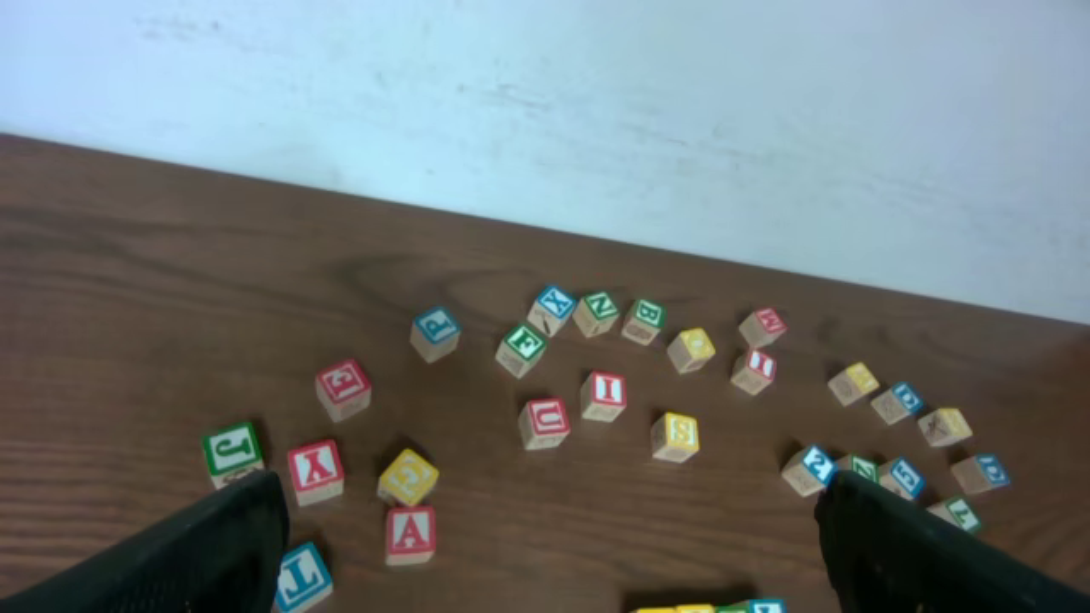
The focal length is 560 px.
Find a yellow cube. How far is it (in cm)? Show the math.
Location: (406, 482)
Endpoints: (388, 502), (424, 462)
Apparent span = √((424 − 388)² + (502 − 462)²) = 54 px
Physical span ≈ 3.6 cm
Depth = focal length × physical span ÷ apparent span = 560 × 3.6 ÷ 54 = 37.3 cm
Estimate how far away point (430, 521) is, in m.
0.368
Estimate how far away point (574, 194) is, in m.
0.576
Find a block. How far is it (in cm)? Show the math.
Location: (312, 460)
Endpoints: (309, 447), (324, 499)
Apparent span = √((324 − 309)² + (499 − 447)²) = 54 px
Physical span ≈ 3.7 cm
Depth = focal length × physical span ÷ apparent span = 560 × 3.7 ÷ 54 = 38.4 cm
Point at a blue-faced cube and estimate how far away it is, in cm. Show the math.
Location: (436, 331)
Endpoints: (413, 346), (456, 322)
Apparent span = √((456 − 413)² + (346 − 322)²) = 49 px
Physical span ≈ 4.2 cm
Depth = focal length × physical span ÷ apparent span = 560 × 4.2 ÷ 49 = 48.0 cm
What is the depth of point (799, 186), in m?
0.582
